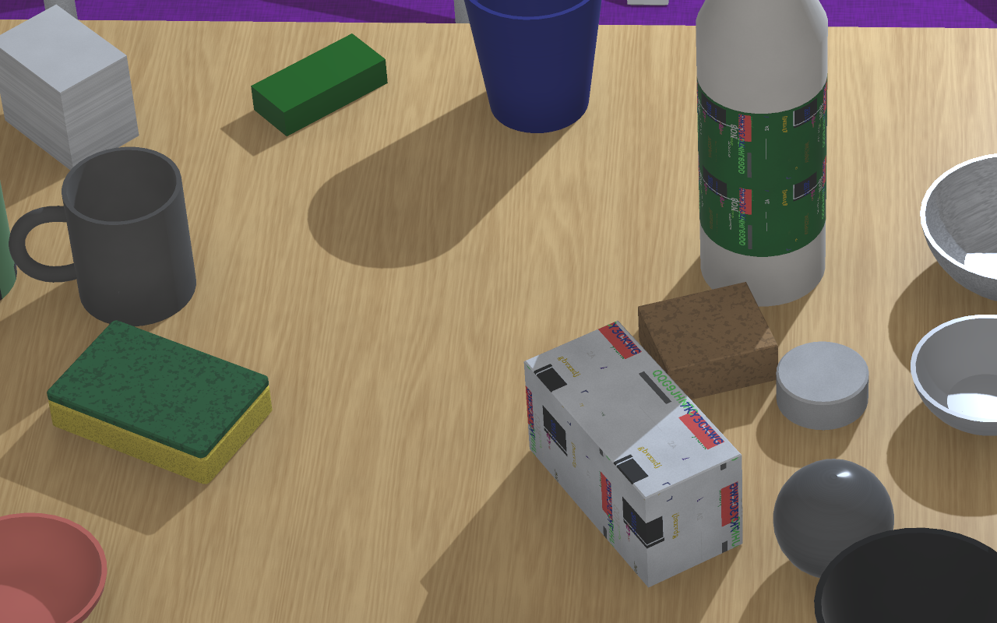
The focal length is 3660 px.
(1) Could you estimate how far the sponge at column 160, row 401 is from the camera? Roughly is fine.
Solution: 2.1 metres
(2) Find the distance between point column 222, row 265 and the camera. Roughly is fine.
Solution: 2.3 metres
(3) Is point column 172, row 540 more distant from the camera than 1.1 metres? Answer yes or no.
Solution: yes
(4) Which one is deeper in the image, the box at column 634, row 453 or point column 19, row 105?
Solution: point column 19, row 105
